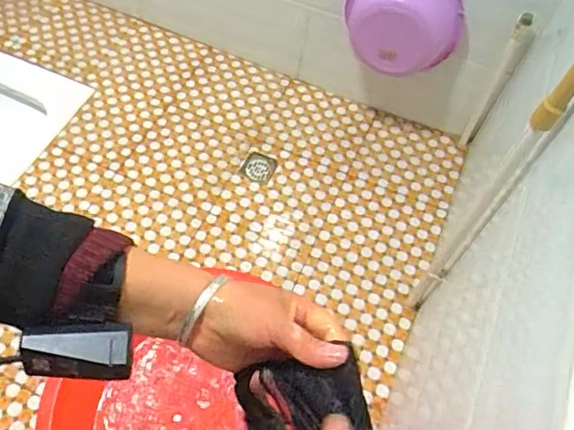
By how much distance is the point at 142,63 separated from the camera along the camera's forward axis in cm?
166.6

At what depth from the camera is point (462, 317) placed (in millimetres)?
1296

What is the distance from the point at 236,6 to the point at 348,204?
68.6 cm

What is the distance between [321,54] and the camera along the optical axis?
156.3cm

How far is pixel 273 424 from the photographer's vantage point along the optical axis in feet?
1.486

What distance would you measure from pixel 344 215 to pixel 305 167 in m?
0.191

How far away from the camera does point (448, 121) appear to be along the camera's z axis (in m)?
1.582

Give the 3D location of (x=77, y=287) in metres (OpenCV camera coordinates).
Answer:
(-0.147, 0.050, 0.358)

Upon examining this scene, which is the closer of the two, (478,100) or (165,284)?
(165,284)

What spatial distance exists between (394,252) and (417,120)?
469 millimetres

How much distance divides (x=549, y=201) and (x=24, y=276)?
1287 millimetres

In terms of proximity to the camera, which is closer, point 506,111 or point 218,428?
point 218,428

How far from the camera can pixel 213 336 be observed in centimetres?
37.5

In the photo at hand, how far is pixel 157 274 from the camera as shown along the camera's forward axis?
0.369 m

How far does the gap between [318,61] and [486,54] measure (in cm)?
47.5

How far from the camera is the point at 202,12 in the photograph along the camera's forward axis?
1674 millimetres

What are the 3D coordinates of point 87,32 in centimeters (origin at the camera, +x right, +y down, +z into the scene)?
(-67.8, -61.9, 173.1)

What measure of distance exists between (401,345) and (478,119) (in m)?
0.705

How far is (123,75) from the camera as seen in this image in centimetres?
166.0

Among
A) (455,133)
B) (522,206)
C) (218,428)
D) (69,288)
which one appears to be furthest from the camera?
(455,133)

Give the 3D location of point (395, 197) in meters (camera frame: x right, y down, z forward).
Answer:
(0.309, -0.050, 1.509)

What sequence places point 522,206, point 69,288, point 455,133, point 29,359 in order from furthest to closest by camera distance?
point 455,133 > point 522,206 > point 69,288 > point 29,359

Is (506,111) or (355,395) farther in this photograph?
(506,111)
